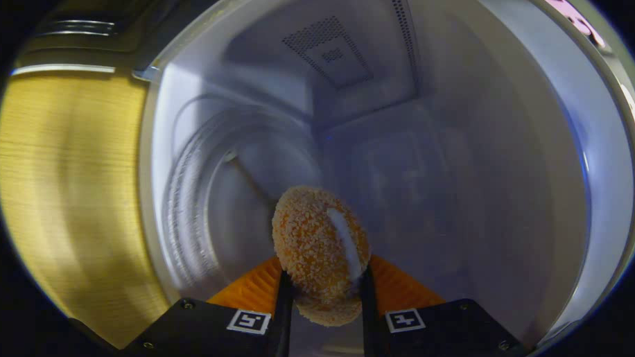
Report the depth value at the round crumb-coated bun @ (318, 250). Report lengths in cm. 10.8
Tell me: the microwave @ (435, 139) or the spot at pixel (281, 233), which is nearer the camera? spot at pixel (281, 233)
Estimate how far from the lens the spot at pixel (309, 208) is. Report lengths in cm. 11.8
